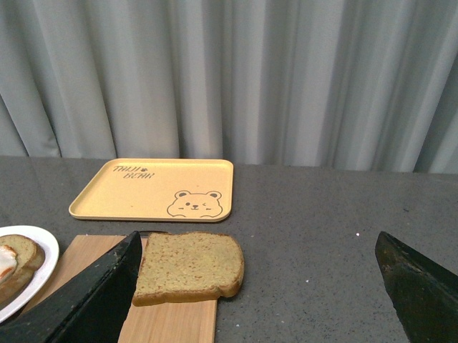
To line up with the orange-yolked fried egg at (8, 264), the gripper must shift left.
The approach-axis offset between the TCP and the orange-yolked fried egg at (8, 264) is 183 mm.
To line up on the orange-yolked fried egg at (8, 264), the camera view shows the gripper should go down.
